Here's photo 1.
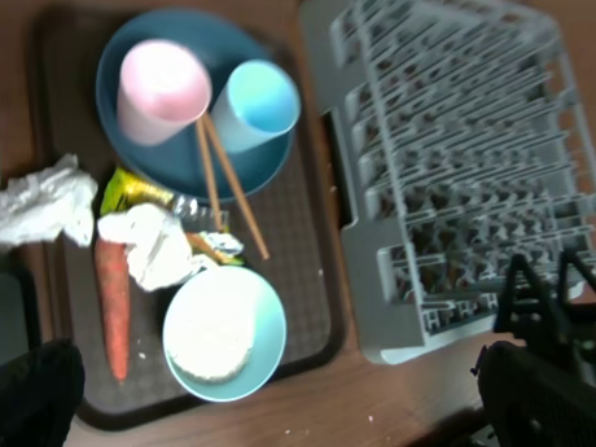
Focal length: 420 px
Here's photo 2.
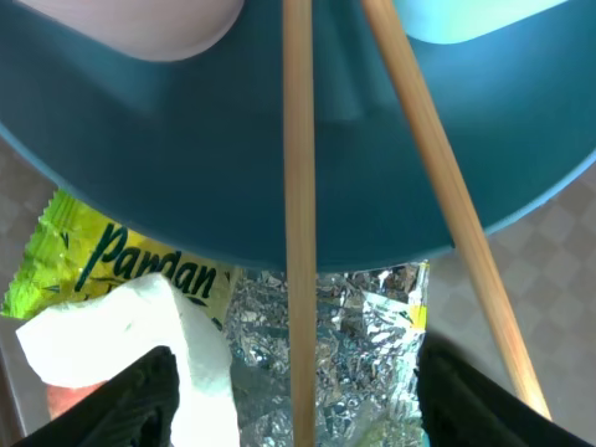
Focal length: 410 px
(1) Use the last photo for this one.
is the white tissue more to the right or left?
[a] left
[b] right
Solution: a
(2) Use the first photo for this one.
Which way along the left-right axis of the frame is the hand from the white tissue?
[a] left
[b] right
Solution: b
